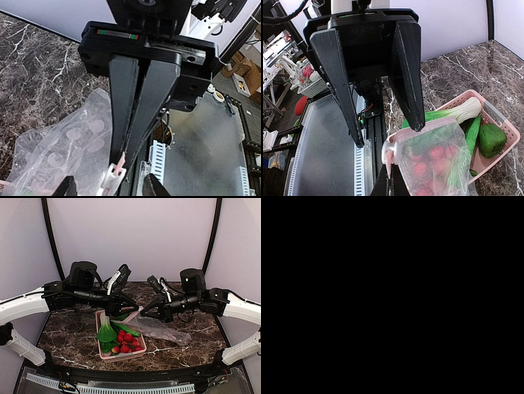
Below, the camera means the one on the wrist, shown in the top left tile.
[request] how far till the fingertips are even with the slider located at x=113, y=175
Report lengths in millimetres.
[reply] The forward offset of the slider located at x=113, y=175 from the gripper's fingertips along the tool axis is 15 millimetres.
